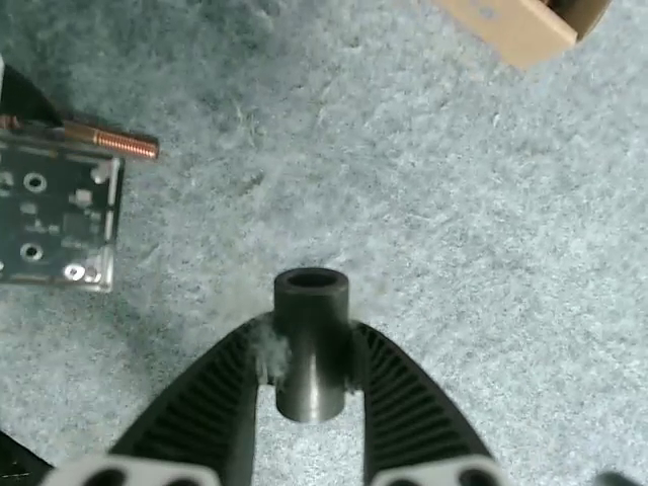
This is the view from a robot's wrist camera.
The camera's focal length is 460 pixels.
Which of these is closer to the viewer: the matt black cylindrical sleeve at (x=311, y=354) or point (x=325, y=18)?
The matt black cylindrical sleeve at (x=311, y=354).
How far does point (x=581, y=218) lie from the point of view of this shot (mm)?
275 mm.
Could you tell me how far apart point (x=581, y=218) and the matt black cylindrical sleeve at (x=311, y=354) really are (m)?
0.228 m.
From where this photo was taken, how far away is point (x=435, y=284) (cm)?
26.9 cm.
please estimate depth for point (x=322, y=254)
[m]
0.258 m.
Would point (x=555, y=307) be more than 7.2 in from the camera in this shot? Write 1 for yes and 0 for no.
1
